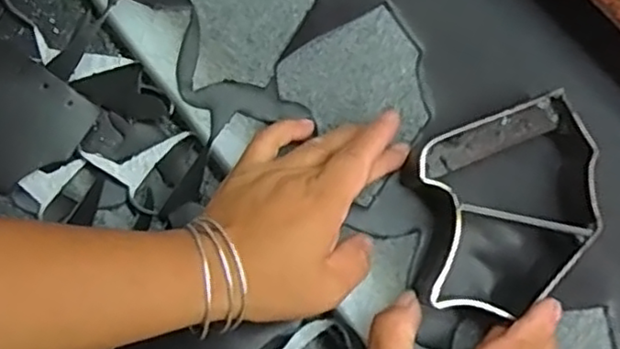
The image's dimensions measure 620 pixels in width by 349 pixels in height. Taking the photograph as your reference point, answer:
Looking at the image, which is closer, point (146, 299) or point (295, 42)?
point (146, 299)

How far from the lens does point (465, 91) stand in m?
0.46

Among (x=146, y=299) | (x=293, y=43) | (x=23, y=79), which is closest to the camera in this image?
(x=146, y=299)

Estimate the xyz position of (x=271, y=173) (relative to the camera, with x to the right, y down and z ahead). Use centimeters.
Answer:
(-2.5, -0.1, 39.2)

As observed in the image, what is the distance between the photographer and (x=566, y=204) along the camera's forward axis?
17.86 inches

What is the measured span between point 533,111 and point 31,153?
32.5 cm

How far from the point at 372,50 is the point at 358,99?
0.04 metres

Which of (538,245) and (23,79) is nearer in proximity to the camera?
(23,79)

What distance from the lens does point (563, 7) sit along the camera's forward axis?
47.0cm

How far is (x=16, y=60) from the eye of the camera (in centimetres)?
40.7

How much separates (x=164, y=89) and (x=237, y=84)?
0.05 meters

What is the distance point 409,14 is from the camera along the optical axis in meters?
0.46

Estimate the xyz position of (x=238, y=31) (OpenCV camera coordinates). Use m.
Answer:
(-0.049, -0.098, 0.430)

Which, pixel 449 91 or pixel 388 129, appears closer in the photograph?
pixel 388 129

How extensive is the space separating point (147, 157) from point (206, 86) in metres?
0.06

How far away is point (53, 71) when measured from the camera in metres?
0.40

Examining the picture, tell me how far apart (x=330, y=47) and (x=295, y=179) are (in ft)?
0.36

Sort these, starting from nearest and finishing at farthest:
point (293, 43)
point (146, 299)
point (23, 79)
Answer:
point (146, 299), point (23, 79), point (293, 43)

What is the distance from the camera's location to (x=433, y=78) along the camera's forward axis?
458 millimetres

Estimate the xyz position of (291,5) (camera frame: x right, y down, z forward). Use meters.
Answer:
(-0.014, -0.118, 0.441)

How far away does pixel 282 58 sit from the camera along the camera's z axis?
0.43 m

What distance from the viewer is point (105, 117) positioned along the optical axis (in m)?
0.43

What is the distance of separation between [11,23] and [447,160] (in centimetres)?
31.4
